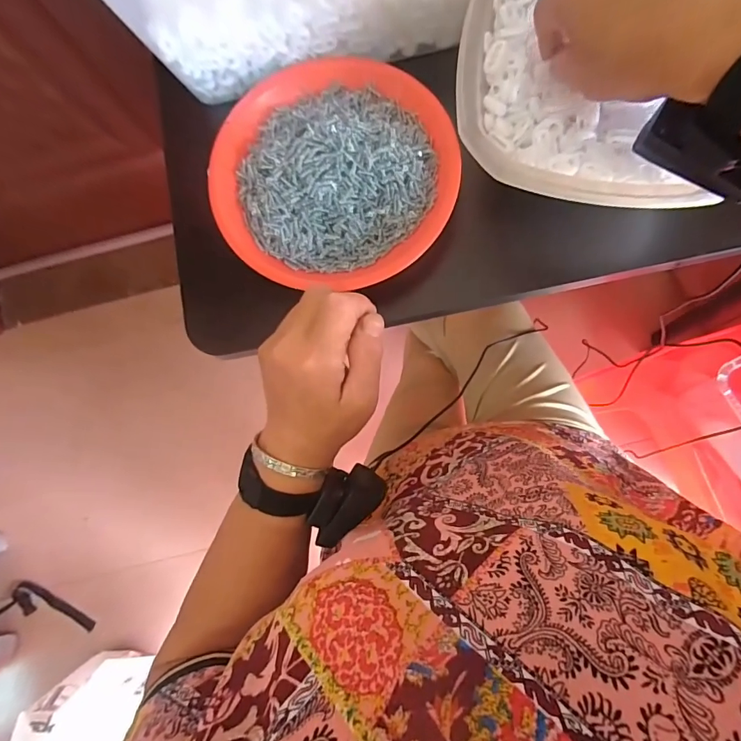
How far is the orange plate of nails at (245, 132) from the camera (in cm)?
33.8
